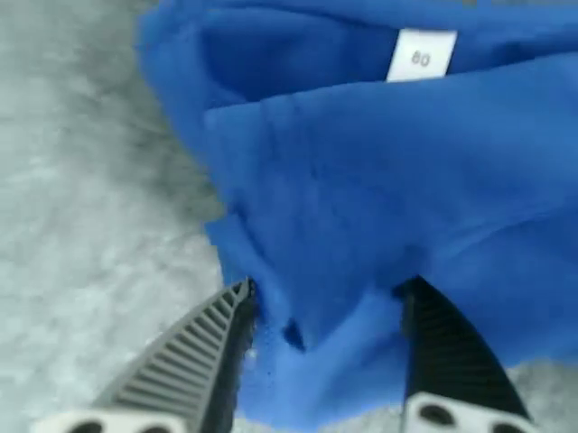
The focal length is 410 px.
Q1. The white label near (420, 56): how wide in inches?
A1. Looks like 0.6 inches.

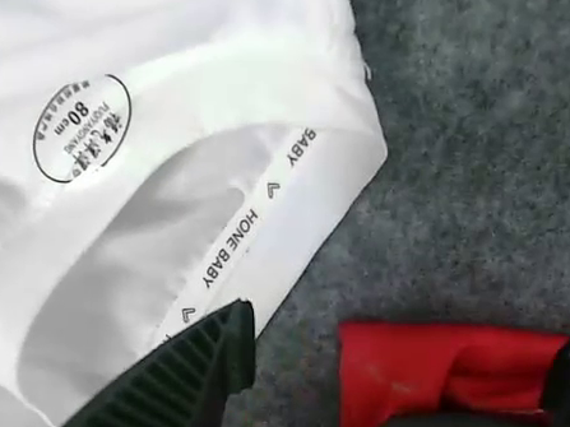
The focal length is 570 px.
Q2. The round printed label near (82, 129): how wide in inches?
A2. Looks like 1.3 inches.

